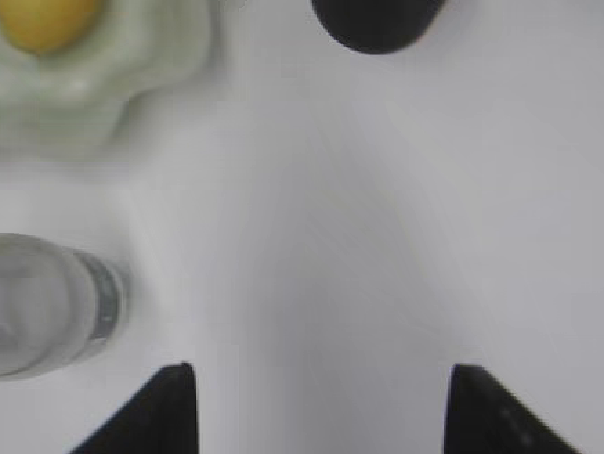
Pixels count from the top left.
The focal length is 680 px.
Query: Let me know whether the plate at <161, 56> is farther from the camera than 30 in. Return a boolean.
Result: false
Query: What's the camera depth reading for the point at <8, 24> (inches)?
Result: 13.4 in
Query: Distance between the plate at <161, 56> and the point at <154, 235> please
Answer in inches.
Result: 3.8 in
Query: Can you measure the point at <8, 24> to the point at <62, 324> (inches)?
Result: 6.6 in
